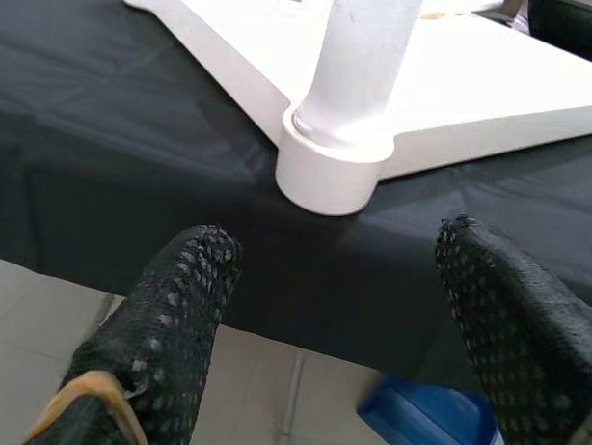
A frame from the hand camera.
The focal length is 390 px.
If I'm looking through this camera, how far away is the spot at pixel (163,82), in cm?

23.1

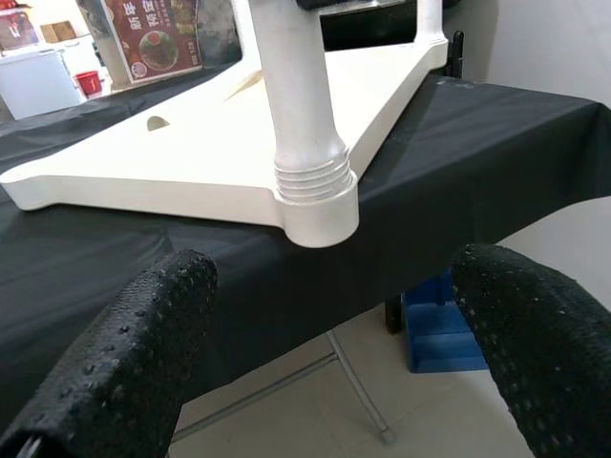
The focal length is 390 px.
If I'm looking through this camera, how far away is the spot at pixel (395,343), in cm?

97.2

